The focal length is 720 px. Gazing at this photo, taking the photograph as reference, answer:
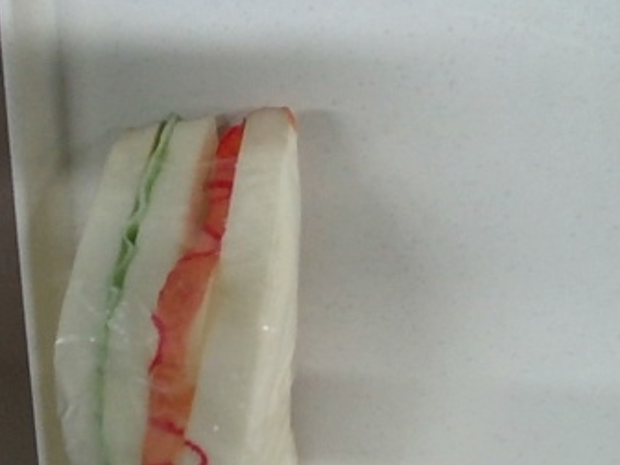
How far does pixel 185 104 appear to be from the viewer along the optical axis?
187mm

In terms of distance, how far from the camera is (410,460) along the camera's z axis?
21.2cm

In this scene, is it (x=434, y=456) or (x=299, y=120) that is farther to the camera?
(x=434, y=456)

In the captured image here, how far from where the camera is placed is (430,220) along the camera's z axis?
7.58 inches

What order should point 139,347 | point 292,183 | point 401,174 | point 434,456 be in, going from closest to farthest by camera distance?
point 139,347, point 292,183, point 401,174, point 434,456

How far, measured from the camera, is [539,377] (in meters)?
0.203

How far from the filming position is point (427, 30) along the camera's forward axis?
180 mm

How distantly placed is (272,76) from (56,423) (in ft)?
0.398

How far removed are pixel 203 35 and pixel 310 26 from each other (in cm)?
2.7

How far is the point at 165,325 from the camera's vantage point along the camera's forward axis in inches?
5.41

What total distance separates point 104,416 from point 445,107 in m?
0.112

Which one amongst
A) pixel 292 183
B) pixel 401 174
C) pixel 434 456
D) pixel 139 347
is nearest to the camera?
pixel 139 347

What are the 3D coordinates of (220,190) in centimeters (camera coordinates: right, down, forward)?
(-2.0, -0.9, 16.1)

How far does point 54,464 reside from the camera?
0.211m

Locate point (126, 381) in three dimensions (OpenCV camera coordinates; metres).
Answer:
(-0.035, 0.028, 0.132)

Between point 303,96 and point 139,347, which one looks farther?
point 303,96

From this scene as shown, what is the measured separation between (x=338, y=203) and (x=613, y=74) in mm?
74

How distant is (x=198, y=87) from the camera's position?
18.5 cm

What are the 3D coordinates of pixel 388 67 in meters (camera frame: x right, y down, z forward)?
(0.019, -0.041, 0.183)

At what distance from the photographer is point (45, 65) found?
0.184m

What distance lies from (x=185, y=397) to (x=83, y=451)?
0.021m

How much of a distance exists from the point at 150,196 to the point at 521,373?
0.114m

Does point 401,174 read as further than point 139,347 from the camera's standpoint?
Yes
